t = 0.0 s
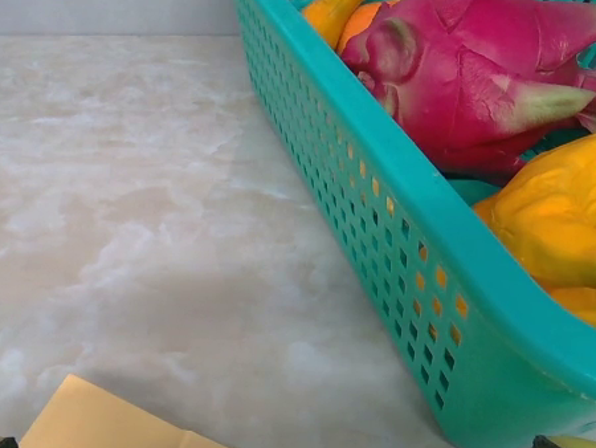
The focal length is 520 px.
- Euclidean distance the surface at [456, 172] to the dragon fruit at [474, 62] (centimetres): 6.5
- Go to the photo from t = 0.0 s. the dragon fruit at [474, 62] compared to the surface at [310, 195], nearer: dragon fruit at [474, 62]
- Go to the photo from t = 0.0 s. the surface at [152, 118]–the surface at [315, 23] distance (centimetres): 11.8
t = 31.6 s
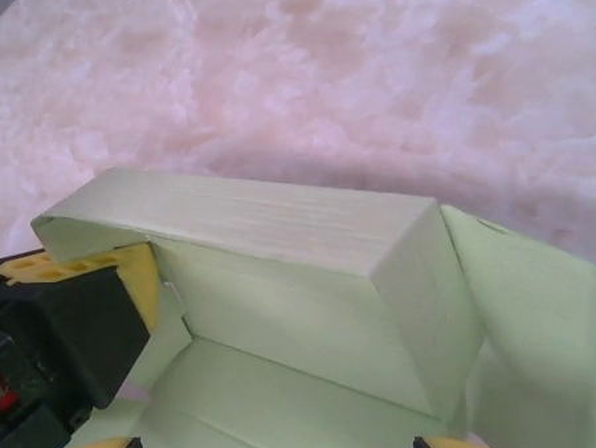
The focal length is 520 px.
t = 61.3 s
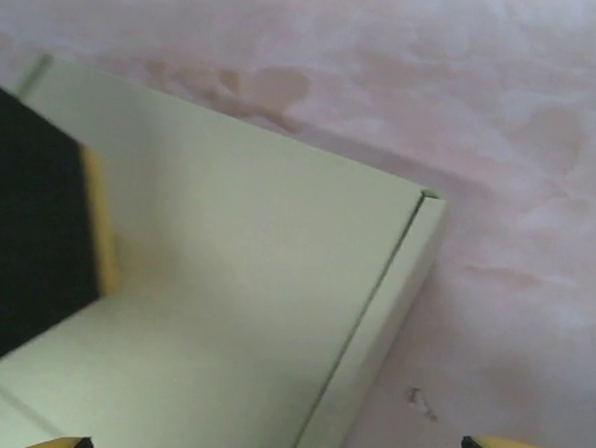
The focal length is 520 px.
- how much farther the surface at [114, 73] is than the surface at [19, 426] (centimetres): 9.8
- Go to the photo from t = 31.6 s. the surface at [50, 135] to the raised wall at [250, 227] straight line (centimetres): 34.9
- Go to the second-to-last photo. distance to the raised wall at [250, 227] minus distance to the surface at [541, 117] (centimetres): -16.0
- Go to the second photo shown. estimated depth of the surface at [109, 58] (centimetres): 45.9
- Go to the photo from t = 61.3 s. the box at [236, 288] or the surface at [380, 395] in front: box at [236, 288]
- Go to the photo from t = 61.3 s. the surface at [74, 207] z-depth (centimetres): 11.3
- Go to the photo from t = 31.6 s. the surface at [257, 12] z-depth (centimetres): 43.0
